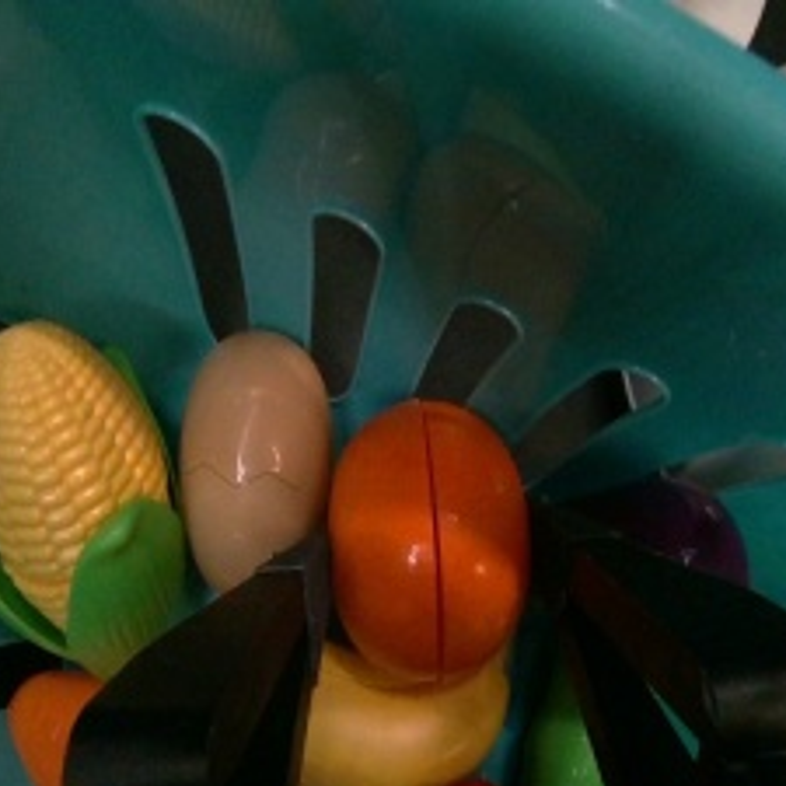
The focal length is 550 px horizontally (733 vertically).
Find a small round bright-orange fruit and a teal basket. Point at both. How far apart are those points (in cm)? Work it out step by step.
Small round bright-orange fruit: at (427, 504), depth ≈ 12.7 cm
Teal basket: at (613, 235), depth ≈ 8.2 cm
Gap across the image ≈ 4.3 cm
Depth gap = 12.7 − 8.2 = 4.5 cm
Straight-line distance = √(gap across the image² + depth gap²) = √(4.3² + 4.5²) = 6.2 cm
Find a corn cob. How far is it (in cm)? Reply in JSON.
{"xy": [61, 438], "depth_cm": 10.9}
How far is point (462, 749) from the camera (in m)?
0.153
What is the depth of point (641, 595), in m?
0.092
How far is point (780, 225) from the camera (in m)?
0.069
